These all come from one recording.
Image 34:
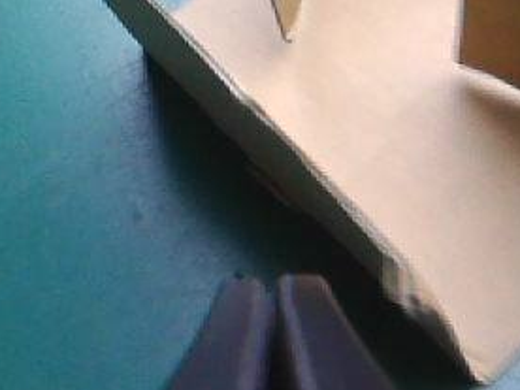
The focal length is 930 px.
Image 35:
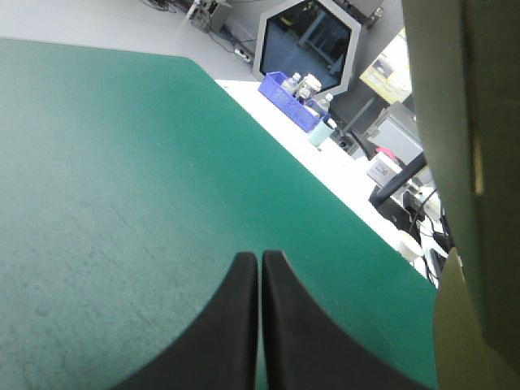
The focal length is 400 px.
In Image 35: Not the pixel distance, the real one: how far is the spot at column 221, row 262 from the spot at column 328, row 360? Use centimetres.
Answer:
41cm
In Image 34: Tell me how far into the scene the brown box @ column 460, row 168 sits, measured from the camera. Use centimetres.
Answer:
32cm
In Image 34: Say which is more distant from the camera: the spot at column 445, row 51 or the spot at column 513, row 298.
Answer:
the spot at column 445, row 51
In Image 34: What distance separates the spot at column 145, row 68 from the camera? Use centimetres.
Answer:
36cm
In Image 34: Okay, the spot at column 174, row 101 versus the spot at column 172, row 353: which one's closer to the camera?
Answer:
the spot at column 172, row 353
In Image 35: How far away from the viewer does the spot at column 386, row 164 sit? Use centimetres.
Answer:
107cm
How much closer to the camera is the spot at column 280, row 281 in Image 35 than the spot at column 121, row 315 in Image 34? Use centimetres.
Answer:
22cm
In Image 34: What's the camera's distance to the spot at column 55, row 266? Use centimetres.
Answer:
33cm
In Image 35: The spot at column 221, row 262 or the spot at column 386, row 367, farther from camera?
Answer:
the spot at column 221, row 262
